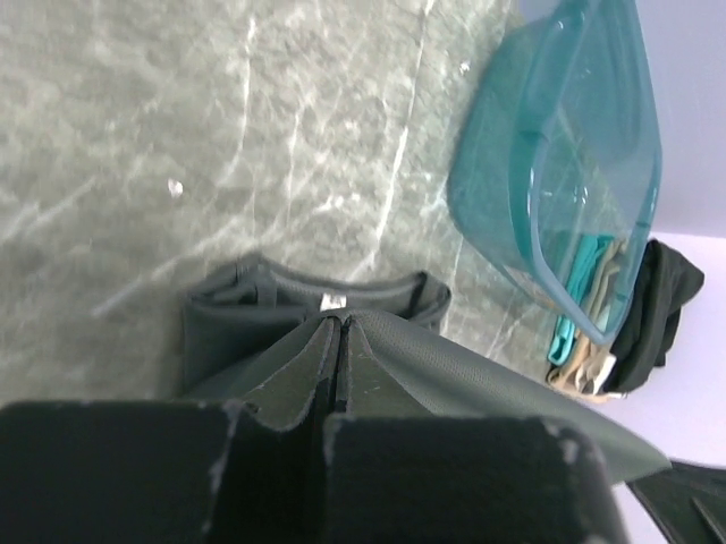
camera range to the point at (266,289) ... 238 millimeters
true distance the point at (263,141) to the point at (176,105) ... 48 millimeters
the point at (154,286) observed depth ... 207 millimeters
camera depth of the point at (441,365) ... 170 millimeters
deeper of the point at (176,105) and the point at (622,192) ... The point at (622,192)
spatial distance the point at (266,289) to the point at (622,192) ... 522 millimeters
